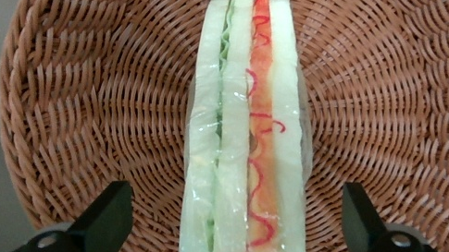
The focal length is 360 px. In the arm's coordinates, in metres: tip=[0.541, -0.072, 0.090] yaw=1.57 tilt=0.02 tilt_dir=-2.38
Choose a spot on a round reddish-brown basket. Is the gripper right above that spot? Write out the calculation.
Round reddish-brown basket: pixel (415, 50)
Spot straight below the gripper: (239, 187)
Error right in the picture ≈ 0.109 m
Error up in the picture ≈ 0.055 m
Picture right, in the arm's axes = (cos(yaw), sin(yaw)) = (cos(1.57), sin(1.57)) = (0.001, 1.000)
Picture up, in the arm's axes = (-sin(yaw), cos(yaw)) = (-1.000, 0.001)
Move = error right × picture right + error up × picture up = 0.109 × (0.001, 1.000) + 0.055 × (-1.000, 0.001) = (-0.055, 0.109) m
Goal = tip + move = (0.541, -0.072) + (-0.055, 0.109) = (0.486, 0.037) m
Length of the move = √((-0.055)² + 0.109²) = 0.122 m
Lined up (within 0.02 m)? 0.122 ≥ 0.02, so no
